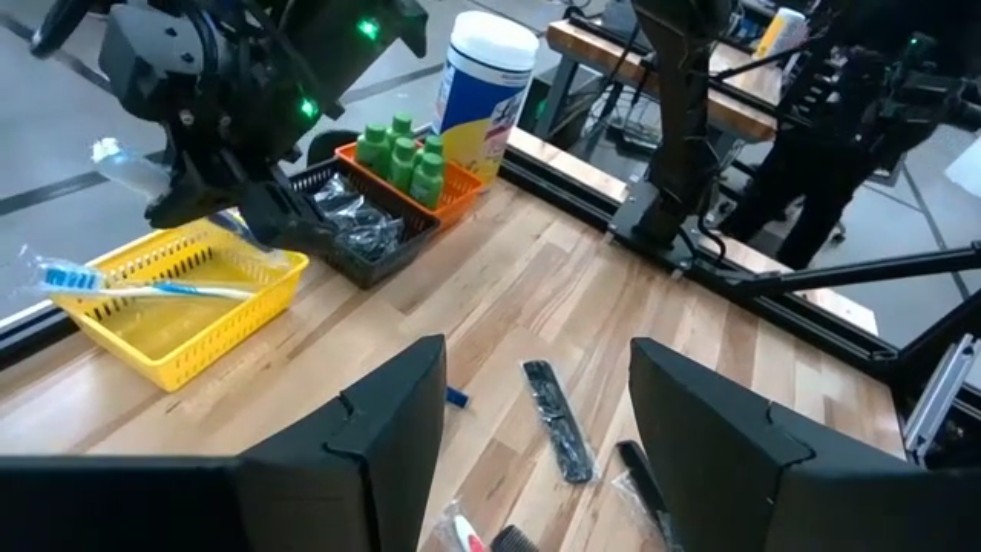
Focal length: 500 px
<question>What advance is still needed to bring the fingertips level with the yellow bin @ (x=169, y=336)?
A. 73.4in B. 38.3in C. 10.5in D. 20.0in</question>
<answer>C</answer>
<question>Need the left-right offset of the yellow bin wrt the fingertips.
A. 10.9in to the left B. 10.9in to the right</question>
<answer>A</answer>
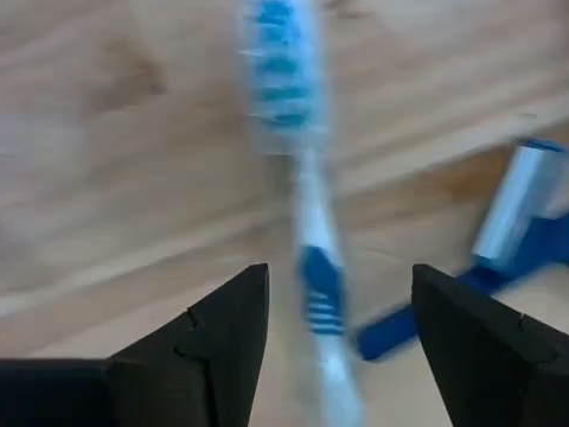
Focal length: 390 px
<question>Need the left-right offset of the blue-and-white toothbrush wrt the fingertips. Answer in inches.</question>
<answer>0.6in to the left</answer>
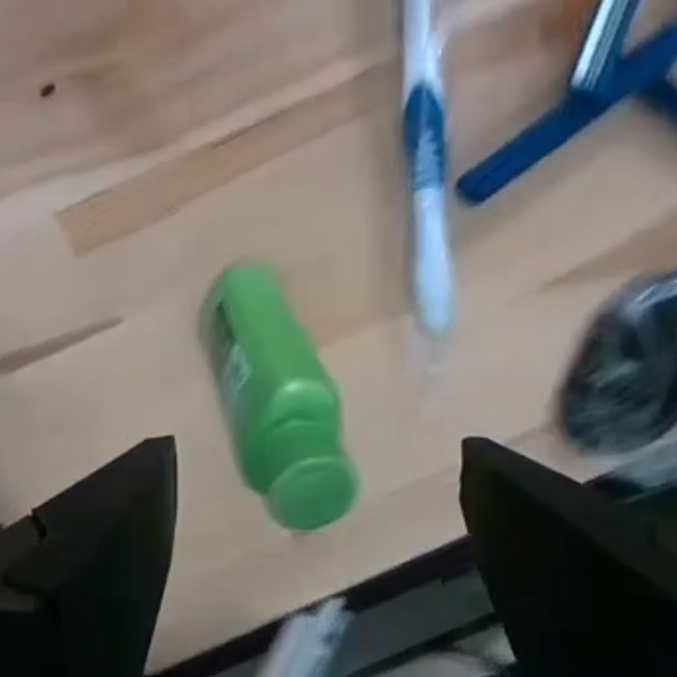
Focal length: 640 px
<question>Need the left-right offset of the toothbrush wrt the fingertips.
A. 1.6in to the right B. 1.6in to the left</question>
<answer>A</answer>
